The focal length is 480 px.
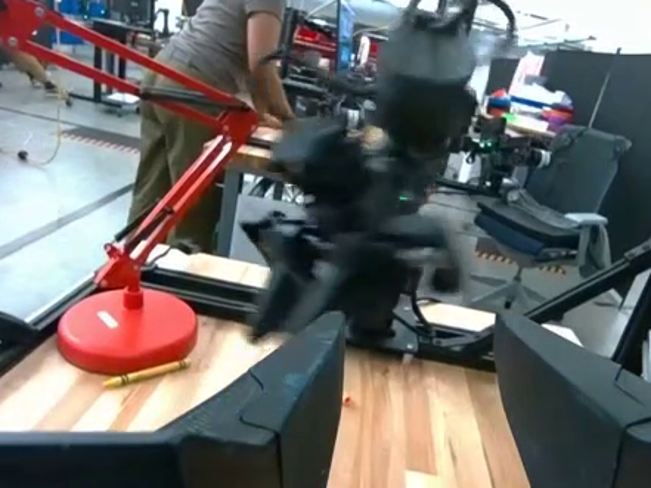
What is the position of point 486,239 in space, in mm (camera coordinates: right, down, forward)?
(969, -27, 2788)

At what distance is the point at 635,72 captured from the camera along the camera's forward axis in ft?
10.494

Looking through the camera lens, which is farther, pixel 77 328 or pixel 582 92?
pixel 582 92

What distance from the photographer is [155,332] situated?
56.9 centimetres

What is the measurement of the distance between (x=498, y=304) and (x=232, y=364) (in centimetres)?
232.7

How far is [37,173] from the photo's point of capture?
3695 millimetres

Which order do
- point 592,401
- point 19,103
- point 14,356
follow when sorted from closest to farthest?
point 592,401
point 14,356
point 19,103

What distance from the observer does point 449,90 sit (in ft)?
0.975

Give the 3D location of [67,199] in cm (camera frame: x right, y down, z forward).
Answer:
(-168.1, -28.9, 333.7)

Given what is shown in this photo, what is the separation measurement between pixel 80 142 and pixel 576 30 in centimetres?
474.5

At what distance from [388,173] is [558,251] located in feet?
7.670

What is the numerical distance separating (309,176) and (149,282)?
0.483 metres

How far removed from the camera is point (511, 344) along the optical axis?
3.56 inches

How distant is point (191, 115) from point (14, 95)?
5.995 meters

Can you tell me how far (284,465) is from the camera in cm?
6.1

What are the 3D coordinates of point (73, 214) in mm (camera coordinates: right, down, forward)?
(-1542, -180, 3128)

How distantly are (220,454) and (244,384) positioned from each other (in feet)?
0.096

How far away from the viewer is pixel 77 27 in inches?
17.25

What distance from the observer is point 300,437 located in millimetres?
68

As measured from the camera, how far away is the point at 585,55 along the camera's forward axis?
3.837 m

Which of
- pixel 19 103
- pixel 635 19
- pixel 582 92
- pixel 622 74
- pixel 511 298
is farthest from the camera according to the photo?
pixel 19 103

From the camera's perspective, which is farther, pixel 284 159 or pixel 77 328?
pixel 77 328
